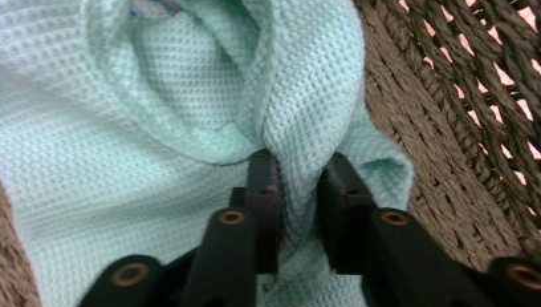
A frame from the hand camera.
Based on this photo, what's the distance between pixel 0,215 and the cloth near 295,128 (cm)? -> Best guess: 10.3 cm.
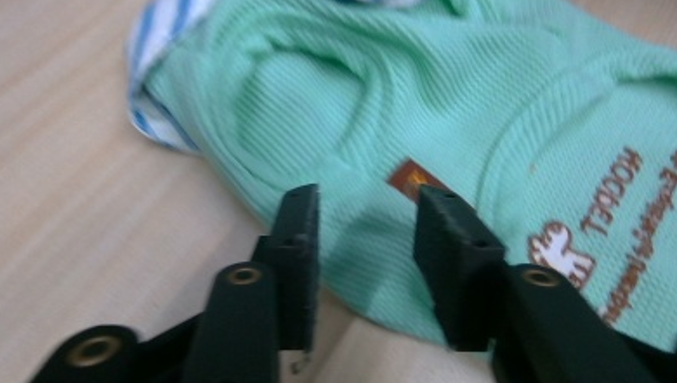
Based on this photo, what's the distance between the green fabric near 453,132 and pixel 144,103 (cm)? -> Best guess: 11.9 cm.
